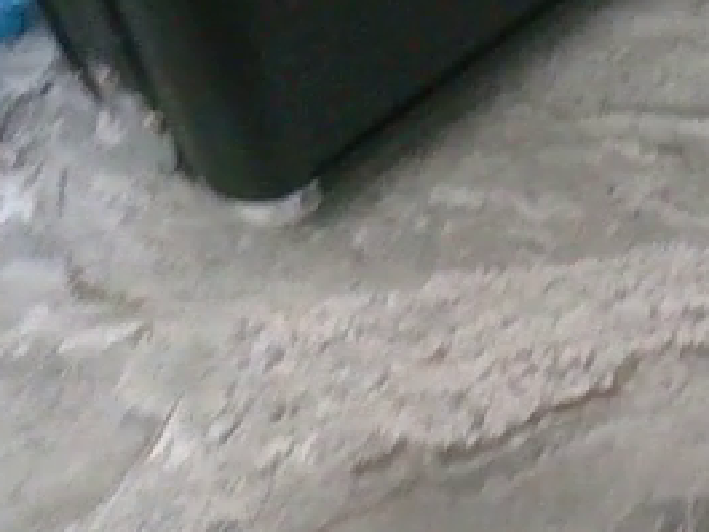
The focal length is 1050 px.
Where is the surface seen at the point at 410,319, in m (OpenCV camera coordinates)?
(0.011, 0.010, 0.194)

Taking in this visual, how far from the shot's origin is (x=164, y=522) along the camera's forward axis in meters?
0.178

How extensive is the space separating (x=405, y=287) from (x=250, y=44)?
5.7 centimetres

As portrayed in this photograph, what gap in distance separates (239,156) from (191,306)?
36 millimetres

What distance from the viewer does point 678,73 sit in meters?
0.222

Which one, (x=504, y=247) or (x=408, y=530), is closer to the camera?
(x=408, y=530)

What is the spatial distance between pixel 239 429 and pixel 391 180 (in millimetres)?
60

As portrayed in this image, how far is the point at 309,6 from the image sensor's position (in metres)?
0.163

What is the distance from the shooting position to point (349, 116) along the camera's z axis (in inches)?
7.26

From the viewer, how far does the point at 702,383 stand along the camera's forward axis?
17.9 cm

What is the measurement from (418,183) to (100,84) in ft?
0.198

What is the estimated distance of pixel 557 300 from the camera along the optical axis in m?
0.192

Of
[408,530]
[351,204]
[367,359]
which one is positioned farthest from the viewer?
[351,204]

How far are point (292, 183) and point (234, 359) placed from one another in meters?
0.034

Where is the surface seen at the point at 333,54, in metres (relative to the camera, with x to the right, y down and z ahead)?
(-0.003, -0.033, 0.173)

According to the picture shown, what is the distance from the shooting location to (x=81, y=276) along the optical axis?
20.9 centimetres

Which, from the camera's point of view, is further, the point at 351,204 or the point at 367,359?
the point at 351,204

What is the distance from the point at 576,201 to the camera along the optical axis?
0.205m

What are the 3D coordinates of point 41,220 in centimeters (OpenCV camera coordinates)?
(-6.0, -0.8, 21.9)

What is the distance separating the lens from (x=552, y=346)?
187 mm

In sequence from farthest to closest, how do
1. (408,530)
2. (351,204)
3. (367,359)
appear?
(351,204) > (367,359) > (408,530)

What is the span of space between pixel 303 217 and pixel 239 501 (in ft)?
0.194

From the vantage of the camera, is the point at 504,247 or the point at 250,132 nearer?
the point at 250,132
